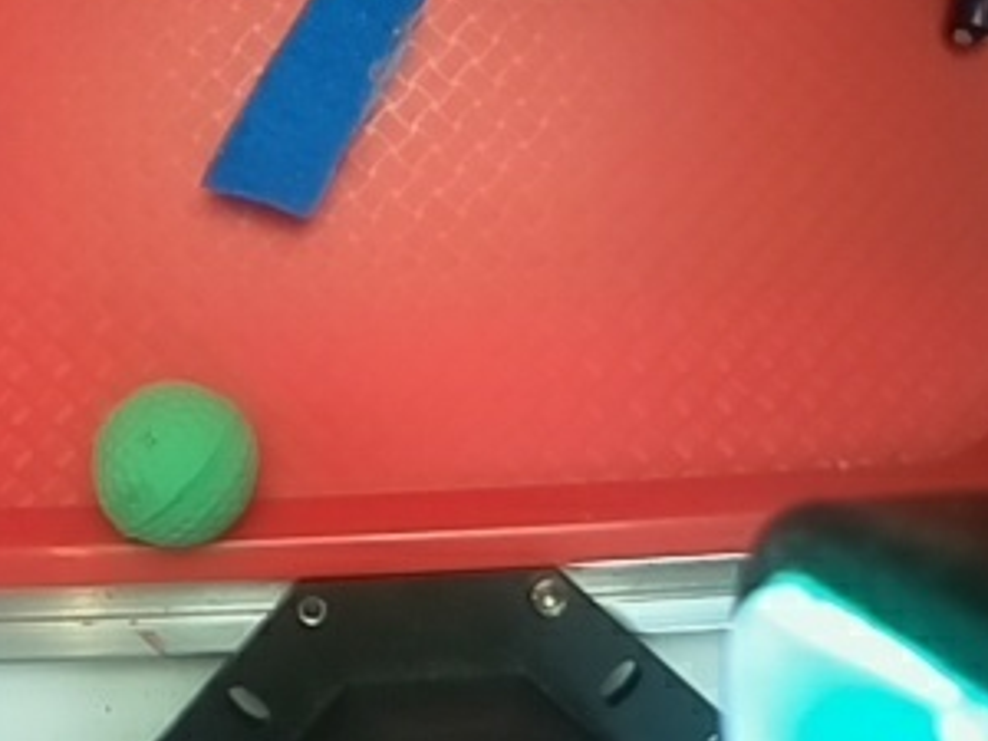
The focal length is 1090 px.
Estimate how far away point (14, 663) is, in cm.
28.9
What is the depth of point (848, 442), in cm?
29.7
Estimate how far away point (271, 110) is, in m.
0.282
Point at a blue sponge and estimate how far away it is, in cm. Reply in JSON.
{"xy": [311, 103], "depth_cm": 28.2}
